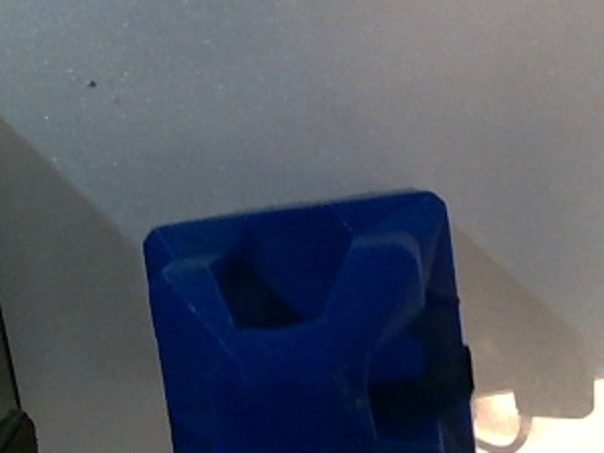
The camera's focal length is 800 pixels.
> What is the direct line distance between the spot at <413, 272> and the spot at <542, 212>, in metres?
0.089
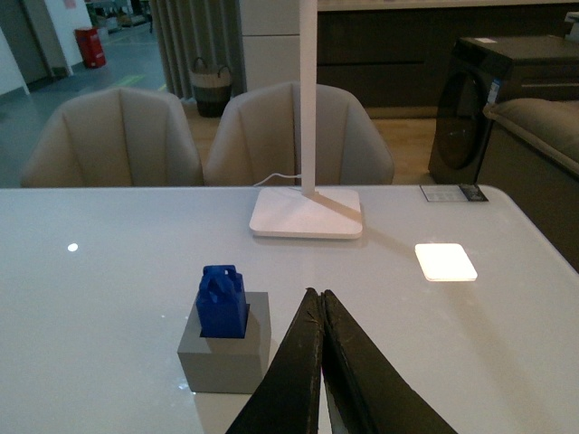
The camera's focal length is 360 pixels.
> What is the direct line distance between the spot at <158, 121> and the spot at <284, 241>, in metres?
0.542
